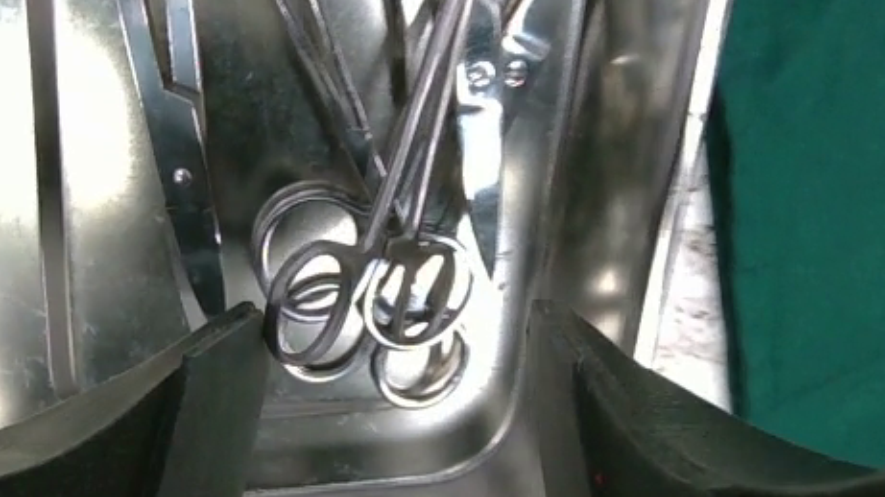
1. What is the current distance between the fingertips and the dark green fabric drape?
I'd put it at 15 centimeters.
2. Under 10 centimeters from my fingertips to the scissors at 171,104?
Yes.
